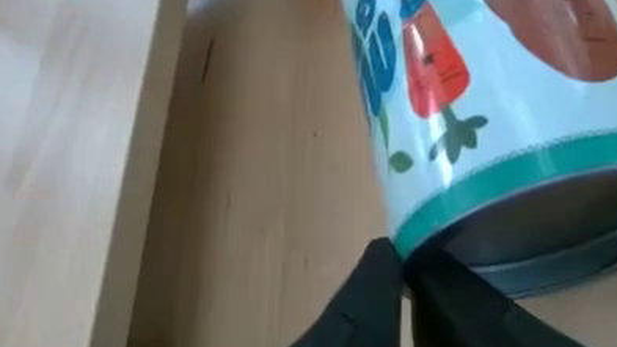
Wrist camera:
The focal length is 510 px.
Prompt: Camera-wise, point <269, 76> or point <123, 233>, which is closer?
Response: Point <123, 233>.

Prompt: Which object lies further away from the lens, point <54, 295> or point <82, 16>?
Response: point <82, 16>

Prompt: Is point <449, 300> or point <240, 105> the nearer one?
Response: Point <449, 300> sits closer.

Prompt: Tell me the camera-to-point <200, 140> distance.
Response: Maybe 9.0 inches.

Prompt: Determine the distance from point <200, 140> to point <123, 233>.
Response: About 3.0 inches, straight-line.

